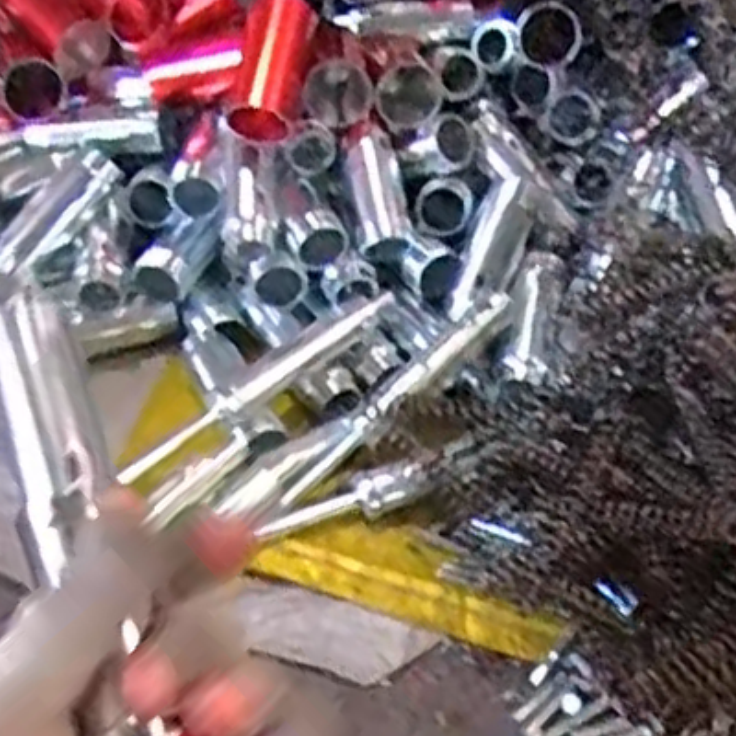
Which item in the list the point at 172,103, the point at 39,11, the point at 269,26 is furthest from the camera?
the point at 39,11

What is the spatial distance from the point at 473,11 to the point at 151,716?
41.8 centimetres

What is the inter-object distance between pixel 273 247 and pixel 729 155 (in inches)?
8.34

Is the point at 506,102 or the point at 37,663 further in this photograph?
the point at 506,102

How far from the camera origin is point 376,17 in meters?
0.56

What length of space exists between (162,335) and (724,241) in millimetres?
262

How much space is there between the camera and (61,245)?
51.4 centimetres

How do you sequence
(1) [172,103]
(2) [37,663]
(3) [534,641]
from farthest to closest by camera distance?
(1) [172,103] → (3) [534,641] → (2) [37,663]

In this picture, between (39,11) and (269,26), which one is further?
(39,11)

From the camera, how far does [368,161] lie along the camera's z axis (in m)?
0.50

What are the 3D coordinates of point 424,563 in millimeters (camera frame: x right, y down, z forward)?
(22, 78, 440)

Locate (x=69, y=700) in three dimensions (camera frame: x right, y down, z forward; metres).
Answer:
(-0.068, 0.075, 0.253)

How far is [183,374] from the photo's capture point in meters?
0.51

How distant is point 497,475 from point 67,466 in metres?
0.22

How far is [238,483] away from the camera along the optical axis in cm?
44.2

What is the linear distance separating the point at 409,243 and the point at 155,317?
12.4 cm

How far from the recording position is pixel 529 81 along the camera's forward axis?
0.56 m

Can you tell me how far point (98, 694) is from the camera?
10.09 inches

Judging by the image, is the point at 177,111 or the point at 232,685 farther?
the point at 177,111

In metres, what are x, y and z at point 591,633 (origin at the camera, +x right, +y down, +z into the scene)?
(0.084, 0.099, 0.415)

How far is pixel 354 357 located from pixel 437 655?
145mm

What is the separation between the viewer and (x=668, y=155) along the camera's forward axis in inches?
20.36

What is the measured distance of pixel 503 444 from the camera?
45.6cm
